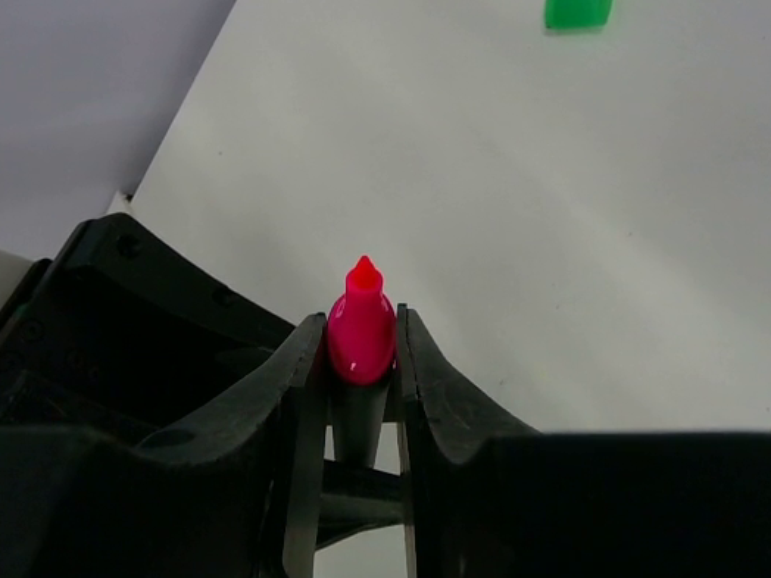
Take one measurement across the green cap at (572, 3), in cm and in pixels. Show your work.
True span ≈ 3.3 cm
Edge pixels: (545, 5), (613, 1)
Span in pixels = √((613 - 545)² + (5 - 1)²) = 68 px
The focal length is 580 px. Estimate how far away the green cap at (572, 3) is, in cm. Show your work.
Distance = focal length × true span / span in pixels = 580 × 3.3 / 68 = 28.1 cm
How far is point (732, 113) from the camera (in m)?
0.249
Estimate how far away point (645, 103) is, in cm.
27.4
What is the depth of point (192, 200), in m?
0.528
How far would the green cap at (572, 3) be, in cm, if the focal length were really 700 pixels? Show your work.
Distance = focal length × true span / span in pixels = 700 × 3.3 / 68 = 34.0 cm
